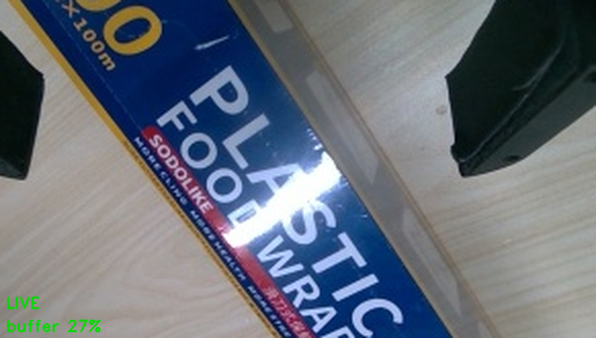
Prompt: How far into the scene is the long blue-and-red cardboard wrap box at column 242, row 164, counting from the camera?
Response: Estimated at 115 mm.

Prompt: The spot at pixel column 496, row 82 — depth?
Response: It's 77 mm away.

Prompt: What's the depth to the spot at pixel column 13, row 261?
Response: I'd estimate 232 mm.

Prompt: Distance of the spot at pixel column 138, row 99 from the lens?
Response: Looks like 114 mm.

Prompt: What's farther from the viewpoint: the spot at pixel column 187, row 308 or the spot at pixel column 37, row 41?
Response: The spot at pixel column 187, row 308 is farther.

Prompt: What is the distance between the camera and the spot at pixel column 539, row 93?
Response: That's 66 mm.

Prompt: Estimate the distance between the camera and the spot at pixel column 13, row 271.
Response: Approximately 235 mm.

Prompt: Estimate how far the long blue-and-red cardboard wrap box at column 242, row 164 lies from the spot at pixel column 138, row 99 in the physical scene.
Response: 32 mm

